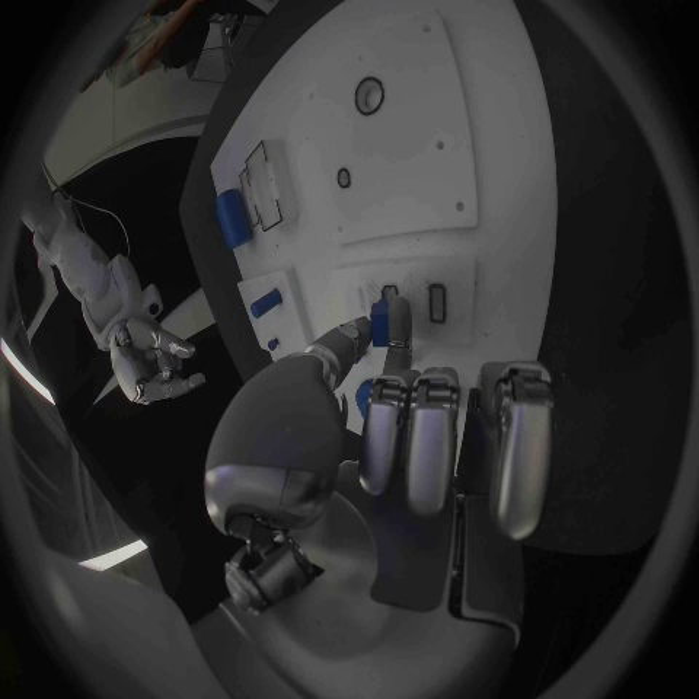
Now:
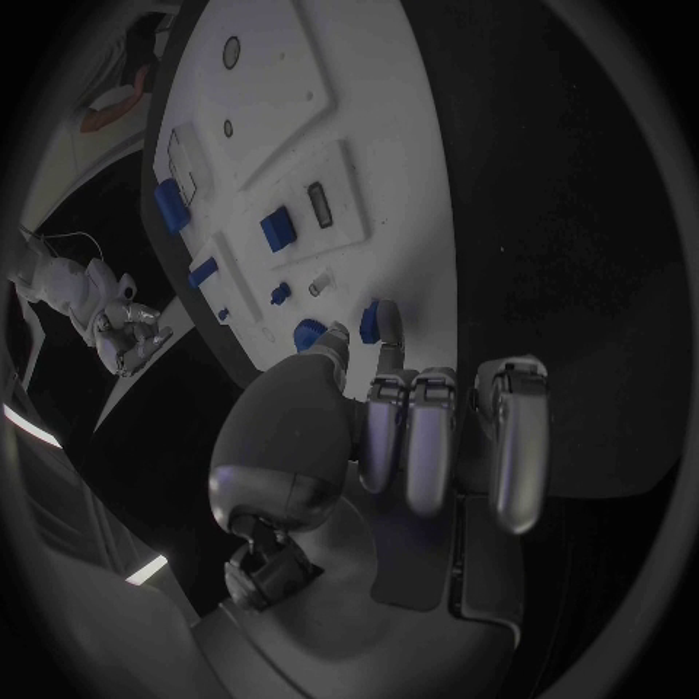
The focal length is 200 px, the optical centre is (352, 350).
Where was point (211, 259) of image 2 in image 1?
[276, 292]
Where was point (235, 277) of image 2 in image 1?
[300, 316]
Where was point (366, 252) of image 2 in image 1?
[461, 350]
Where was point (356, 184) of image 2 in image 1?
[473, 299]
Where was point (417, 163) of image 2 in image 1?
[525, 303]
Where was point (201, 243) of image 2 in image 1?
[263, 270]
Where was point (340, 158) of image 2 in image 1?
[470, 276]
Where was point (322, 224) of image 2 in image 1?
[432, 319]
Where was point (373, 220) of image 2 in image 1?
[476, 330]
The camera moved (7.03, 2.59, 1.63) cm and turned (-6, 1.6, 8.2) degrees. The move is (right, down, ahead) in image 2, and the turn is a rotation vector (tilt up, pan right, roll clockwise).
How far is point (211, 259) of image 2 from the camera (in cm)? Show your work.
In image 1: (276, 292)
Lens distortion: too large to triangulate
Estimated depth ≈ 20.5 cm
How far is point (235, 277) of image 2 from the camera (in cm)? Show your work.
In image 1: (300, 316)
Lens distortion: too large to triangulate
Estimated depth ≈ 21.4 cm
